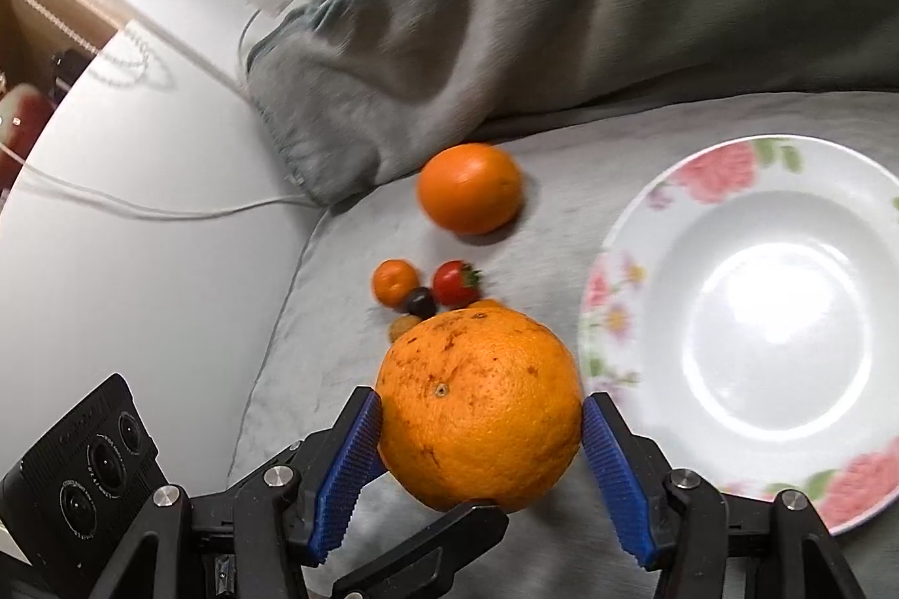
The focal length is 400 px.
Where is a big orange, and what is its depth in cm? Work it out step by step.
Pixel: (471, 188)
Edge pixels: (426, 214), (515, 164)
Apparent span = √((515 − 426)² + (214 − 164)²) = 102 px
Real span ≈ 6.9 cm
Depth = focal length × real span ÷ apparent span = 400 × 6.9 ÷ 102 = 27.1 cm
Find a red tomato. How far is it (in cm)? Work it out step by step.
Pixel: (457, 282)
Edge pixels: (431, 284), (479, 284)
Apparent span = 479 − 431 = 48 px
Real span ≈ 3.2 cm
Depth = focal length × real span ÷ apparent span = 400 × 3.2 ÷ 48 = 26.7 cm
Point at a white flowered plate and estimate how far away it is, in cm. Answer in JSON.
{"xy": [773, 318], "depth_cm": 14.6}
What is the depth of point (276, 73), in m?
0.332
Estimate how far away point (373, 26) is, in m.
0.235
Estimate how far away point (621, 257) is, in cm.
18.4
